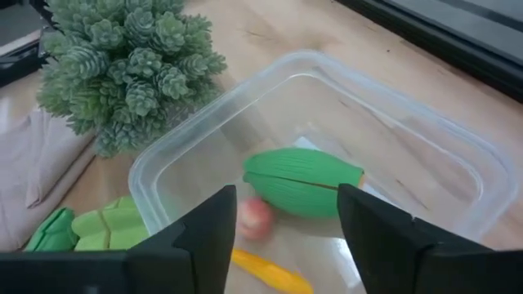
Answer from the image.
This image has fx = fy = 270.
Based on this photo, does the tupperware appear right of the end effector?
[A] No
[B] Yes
B
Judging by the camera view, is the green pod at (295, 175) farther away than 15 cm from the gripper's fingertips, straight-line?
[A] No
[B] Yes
A
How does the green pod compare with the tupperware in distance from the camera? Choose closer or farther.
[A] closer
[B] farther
A
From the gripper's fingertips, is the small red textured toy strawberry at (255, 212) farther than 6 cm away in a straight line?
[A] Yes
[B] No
A
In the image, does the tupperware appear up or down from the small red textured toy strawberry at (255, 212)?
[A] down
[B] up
B
